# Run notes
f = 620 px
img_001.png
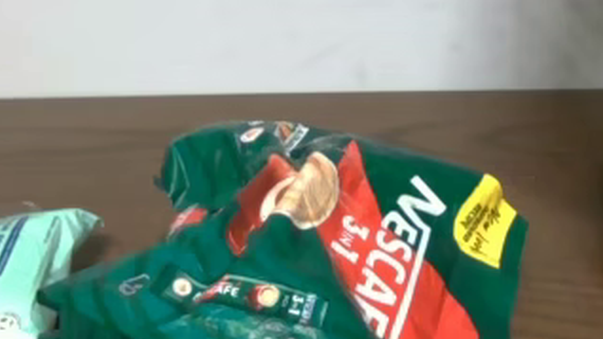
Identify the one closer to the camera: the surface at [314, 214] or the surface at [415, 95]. The surface at [314, 214], I think.
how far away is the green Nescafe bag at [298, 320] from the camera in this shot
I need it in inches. Maybe 9 inches.
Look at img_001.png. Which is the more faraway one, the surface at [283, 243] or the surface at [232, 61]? The surface at [232, 61], it's more distant.
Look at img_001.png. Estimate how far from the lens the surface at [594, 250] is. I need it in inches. About 15 inches from the camera.
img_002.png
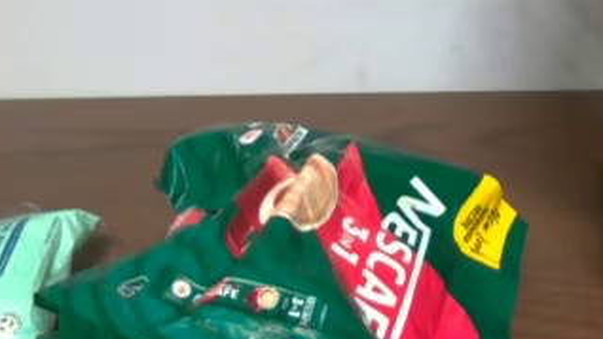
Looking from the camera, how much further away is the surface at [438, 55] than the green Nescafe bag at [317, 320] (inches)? I'd say 14 inches.
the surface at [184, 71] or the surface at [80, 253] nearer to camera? The surface at [80, 253] is nearer the lens.
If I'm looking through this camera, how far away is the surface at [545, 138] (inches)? The surface at [545, 138] sits about 20 inches away.
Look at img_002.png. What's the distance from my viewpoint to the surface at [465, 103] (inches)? Close to 23 inches.
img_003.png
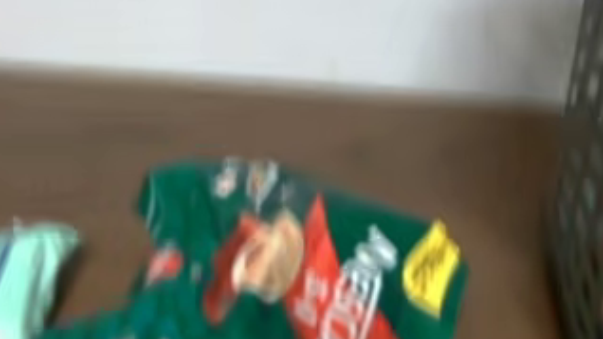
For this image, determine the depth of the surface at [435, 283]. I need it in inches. Roughly 16 inches from the viewpoint.
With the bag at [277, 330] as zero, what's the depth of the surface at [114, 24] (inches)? by 13 inches
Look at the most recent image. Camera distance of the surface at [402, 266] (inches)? 15 inches or so.
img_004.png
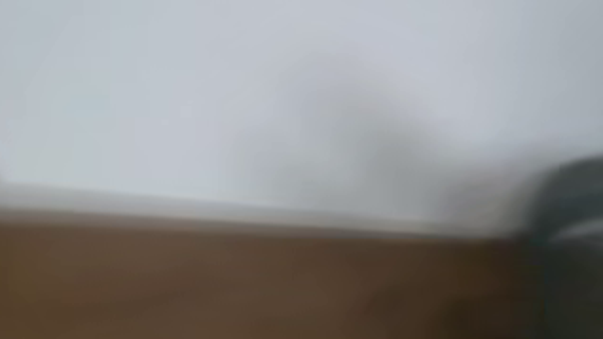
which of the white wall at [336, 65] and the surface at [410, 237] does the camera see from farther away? The surface at [410, 237] is further.
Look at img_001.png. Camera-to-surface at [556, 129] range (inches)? 21 inches, roughly.
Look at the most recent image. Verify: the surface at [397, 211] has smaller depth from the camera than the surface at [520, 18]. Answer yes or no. no
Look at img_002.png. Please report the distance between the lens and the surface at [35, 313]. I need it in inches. Around 13 inches.
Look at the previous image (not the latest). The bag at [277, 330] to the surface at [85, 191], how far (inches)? About 11 inches, straight-line.
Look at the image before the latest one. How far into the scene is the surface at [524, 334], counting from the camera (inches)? Depth: 16 inches.
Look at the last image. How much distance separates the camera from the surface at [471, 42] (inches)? 20 inches, roughly.
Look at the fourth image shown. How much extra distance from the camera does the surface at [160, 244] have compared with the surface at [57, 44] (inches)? 5 inches.
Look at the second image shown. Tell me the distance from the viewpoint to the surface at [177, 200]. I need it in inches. Maybe 15 inches.
